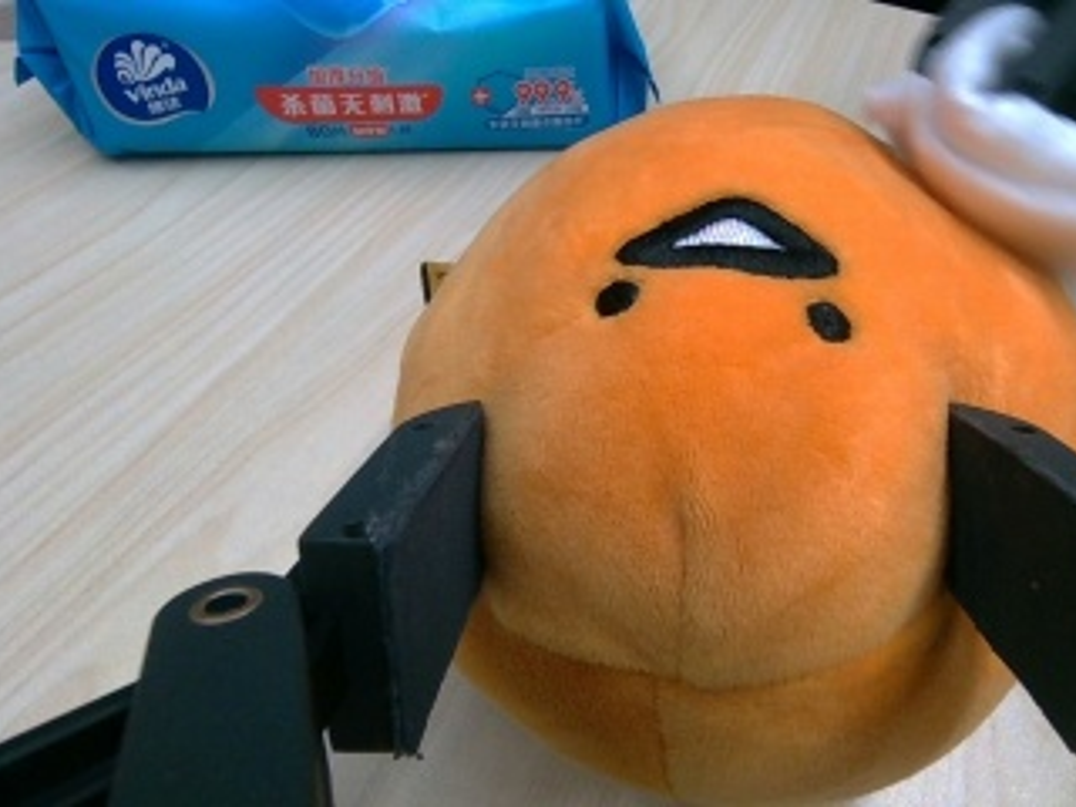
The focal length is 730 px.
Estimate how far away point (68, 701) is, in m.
0.144
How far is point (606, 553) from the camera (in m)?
0.075
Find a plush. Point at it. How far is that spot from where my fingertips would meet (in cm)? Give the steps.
Where the fingertips would meet: at (707, 452), depth ≈ 11.4 cm
Plush: at (717, 317), depth ≈ 8.5 cm
Ahead = object depth − fingertip depth = 8.5 − 11.4 = -2.9 cm
Right of the fingertips ≈ -0.1 cm
Down from the fingertips ≈ -1.7 cm
Total distance = √(ahead² + right² + down²) = √((-2.9)² + (-0.1)² + (-1.7)²) = 3.4 cm
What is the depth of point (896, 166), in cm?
11.7
